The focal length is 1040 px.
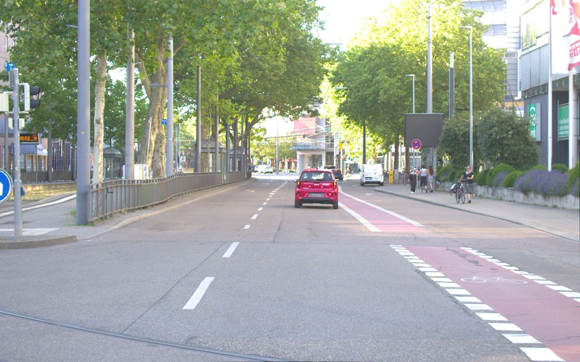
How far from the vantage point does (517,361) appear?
326 inches

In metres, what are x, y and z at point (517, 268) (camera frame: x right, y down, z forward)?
(3.58, 1.42, 16.15)

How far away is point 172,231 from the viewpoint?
2332cm

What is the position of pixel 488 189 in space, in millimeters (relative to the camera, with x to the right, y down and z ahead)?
(10154, 624, 52570)

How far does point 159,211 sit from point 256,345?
2201 centimetres

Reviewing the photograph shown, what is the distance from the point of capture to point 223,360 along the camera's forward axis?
834 cm

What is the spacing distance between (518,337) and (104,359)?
3682 millimetres

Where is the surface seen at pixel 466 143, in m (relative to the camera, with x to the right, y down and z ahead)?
(10.49, -1.96, 60.67)

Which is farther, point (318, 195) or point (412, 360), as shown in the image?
point (318, 195)

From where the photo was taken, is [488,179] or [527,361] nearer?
[527,361]

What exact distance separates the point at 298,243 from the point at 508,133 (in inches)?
1228

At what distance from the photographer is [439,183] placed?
6387 cm

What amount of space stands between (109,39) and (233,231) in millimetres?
6846

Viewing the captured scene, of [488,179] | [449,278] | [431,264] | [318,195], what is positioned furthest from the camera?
[488,179]

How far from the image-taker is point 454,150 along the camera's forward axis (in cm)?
6098

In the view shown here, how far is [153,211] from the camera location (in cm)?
3015

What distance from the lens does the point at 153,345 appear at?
890 centimetres

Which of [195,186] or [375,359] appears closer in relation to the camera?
[375,359]

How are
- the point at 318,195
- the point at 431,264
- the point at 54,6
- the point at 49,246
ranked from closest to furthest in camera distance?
the point at 431,264
the point at 49,246
the point at 54,6
the point at 318,195

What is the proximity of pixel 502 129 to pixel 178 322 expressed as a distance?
40790mm

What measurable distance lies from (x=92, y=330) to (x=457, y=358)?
3465 millimetres

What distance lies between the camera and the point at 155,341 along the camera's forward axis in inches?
365

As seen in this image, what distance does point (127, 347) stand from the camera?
885 cm
